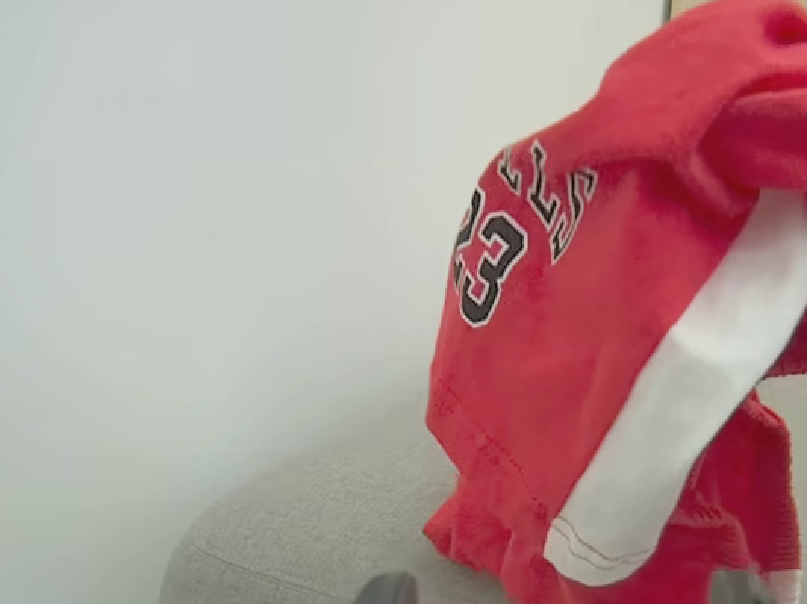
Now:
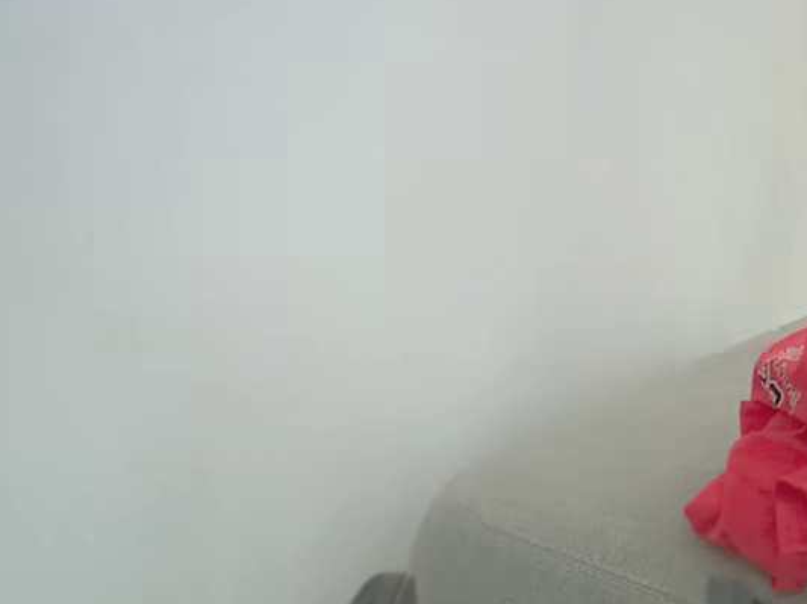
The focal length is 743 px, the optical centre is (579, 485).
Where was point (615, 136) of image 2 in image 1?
[378, 140]
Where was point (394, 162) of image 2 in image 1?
[112, 180]
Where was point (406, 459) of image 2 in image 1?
[170, 492]
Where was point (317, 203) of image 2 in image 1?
[19, 229]
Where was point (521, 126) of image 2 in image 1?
[264, 134]
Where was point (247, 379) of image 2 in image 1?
out of view
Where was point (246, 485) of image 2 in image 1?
out of view
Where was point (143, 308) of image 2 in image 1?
out of view
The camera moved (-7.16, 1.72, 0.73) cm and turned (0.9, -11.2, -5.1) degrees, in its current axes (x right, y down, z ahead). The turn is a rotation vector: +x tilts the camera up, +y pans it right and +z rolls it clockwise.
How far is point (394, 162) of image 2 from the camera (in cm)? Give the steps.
In image 1: (112, 180)
Lens distortion: too large to triangulate
Estimated depth ≈ 63.1 cm
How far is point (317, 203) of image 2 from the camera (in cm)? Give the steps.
In image 1: (19, 229)
Lens distortion: too large to triangulate
Estimated depth ≈ 58.5 cm
